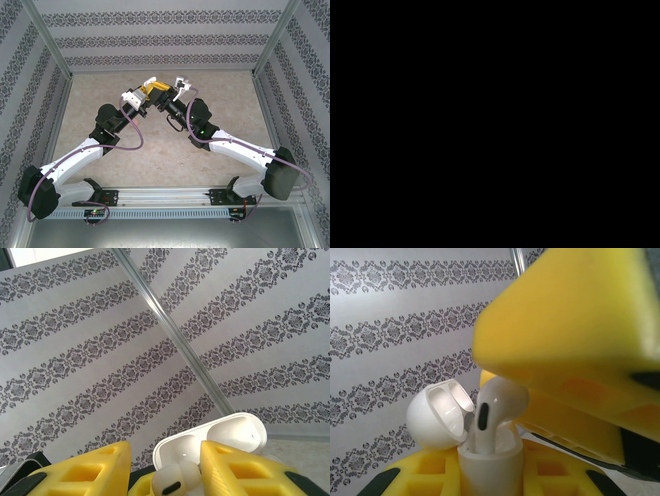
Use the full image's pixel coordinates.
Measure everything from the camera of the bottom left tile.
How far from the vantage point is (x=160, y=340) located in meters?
0.79

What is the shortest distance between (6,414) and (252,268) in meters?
0.73

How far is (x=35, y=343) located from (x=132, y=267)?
17.89 inches

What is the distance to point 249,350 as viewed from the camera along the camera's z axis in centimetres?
62.7

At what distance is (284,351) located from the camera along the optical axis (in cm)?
54.8

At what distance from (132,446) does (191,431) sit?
59.9 cm

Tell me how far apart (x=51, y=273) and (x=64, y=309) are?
0.13 metres

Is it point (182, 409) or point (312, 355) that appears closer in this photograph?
point (312, 355)

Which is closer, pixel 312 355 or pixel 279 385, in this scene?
pixel 312 355

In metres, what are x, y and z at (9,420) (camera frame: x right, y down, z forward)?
(-0.412, 0.121, 0.533)

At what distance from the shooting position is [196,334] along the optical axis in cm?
75.2

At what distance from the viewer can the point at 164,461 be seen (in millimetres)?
109

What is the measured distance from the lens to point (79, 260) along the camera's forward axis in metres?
0.71

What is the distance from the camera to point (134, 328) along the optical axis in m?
0.75

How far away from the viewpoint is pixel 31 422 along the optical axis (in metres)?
0.55

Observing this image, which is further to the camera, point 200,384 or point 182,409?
point 200,384

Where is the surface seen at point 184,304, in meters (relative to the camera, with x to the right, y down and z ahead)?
(0.070, -0.245, 0.715)
